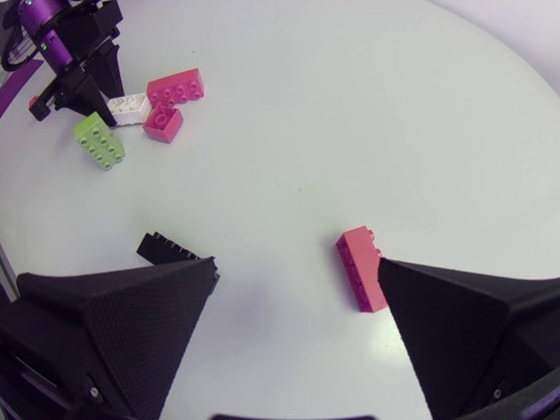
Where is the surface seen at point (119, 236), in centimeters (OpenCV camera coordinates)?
(-15.7, 2.7, 22.5)

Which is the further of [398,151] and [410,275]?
[398,151]

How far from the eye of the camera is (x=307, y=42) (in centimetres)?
31.7

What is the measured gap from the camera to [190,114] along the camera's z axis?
0.895 ft

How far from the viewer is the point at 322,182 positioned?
238mm

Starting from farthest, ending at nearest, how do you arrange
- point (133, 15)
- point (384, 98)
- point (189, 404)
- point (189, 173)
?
point (133, 15), point (384, 98), point (189, 173), point (189, 404)

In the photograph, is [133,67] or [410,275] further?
[133,67]

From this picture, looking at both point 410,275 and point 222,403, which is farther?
point 222,403

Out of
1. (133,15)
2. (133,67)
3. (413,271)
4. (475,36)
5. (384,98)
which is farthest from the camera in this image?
(133,15)

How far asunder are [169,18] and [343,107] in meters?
0.388

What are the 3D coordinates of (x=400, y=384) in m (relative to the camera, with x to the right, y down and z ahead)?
(0.097, 0.149, 0.171)

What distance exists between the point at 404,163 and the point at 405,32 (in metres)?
0.283

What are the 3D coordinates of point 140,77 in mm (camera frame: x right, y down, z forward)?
(-202, -183, 306)

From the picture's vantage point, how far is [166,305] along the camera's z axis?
0.075 metres

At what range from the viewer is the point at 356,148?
250 millimetres

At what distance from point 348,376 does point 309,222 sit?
0.443 ft

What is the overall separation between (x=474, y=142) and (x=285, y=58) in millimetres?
263

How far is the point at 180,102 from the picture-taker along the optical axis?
278 millimetres

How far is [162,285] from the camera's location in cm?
7.4

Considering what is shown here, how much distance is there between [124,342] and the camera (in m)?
0.053

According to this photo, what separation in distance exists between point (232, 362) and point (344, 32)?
0.438 m

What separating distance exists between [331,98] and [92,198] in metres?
0.290

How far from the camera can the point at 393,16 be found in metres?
0.357
